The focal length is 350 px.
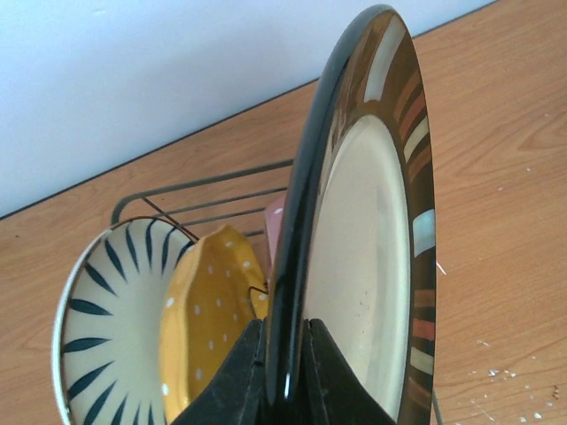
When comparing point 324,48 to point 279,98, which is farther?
point 279,98

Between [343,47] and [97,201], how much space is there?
19.10 inches

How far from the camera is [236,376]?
0.062 meters

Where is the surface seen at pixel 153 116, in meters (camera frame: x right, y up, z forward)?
(-0.163, 0.125, 0.445)

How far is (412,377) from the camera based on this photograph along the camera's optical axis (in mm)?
206

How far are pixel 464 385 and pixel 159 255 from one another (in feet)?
1.004

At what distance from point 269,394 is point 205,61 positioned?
0.398 meters

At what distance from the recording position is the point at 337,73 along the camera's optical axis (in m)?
0.080

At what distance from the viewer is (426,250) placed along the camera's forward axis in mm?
222

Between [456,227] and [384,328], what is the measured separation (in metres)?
0.211

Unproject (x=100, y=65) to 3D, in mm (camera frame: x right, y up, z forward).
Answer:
(-188, 154, 358)

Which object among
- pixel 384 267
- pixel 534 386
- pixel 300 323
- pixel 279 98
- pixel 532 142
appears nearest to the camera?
pixel 300 323

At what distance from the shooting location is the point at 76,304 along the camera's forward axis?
222mm

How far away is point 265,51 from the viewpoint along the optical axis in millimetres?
404

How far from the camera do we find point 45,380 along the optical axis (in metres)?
0.419

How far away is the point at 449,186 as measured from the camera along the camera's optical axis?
1.225ft

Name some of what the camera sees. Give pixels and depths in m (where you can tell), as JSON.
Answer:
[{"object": "pink plate", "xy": [275, 217]}, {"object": "striped white plate", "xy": [106, 319], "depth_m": 0.249}, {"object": "dark-rimmed beige plate", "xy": [372, 266], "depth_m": 0.180}, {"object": "yellow scalloped plate", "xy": [208, 310], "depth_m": 0.226}]
